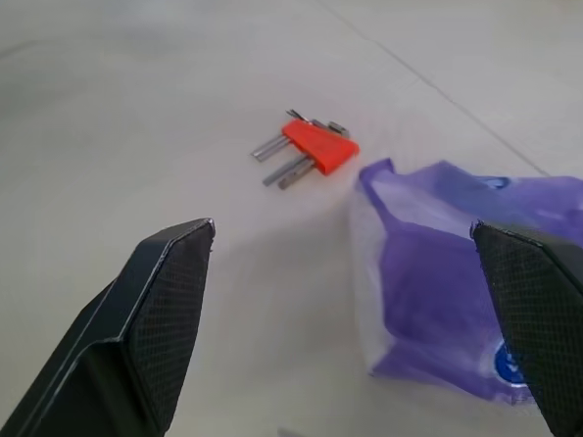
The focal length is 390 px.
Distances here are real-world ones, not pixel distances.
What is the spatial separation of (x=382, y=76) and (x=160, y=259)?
286mm

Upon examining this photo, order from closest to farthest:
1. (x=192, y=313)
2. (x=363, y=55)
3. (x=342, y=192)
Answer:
(x=192, y=313) < (x=342, y=192) < (x=363, y=55)

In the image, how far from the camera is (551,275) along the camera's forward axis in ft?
0.235

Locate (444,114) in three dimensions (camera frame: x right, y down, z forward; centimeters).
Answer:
(11.5, -7.9, 29.1)

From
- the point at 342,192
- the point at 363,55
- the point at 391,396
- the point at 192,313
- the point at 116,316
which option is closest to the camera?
the point at 116,316

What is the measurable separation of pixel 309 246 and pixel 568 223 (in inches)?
4.74

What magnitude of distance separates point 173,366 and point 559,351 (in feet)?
0.231

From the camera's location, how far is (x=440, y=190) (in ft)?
0.600

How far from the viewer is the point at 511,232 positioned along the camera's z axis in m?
0.087

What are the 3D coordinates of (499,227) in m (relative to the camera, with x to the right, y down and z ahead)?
(0.050, 0.002, 0.093)

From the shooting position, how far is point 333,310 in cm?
18.7

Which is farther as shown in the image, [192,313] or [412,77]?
[412,77]

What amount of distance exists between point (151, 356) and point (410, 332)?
116 millimetres

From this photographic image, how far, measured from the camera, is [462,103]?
0.301 metres

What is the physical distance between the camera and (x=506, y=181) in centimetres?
19.8

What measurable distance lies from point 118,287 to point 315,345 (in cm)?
12.5

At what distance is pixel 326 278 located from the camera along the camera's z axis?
0.197 m

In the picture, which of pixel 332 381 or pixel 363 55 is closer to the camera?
pixel 332 381

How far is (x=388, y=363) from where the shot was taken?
0.165 meters

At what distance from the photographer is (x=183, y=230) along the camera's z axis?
8.9 cm

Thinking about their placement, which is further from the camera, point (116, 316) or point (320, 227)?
point (320, 227)

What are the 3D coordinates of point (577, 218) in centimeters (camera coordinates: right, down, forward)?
(12.9, 0.0, 17.4)

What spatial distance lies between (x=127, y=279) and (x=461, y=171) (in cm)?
17.9
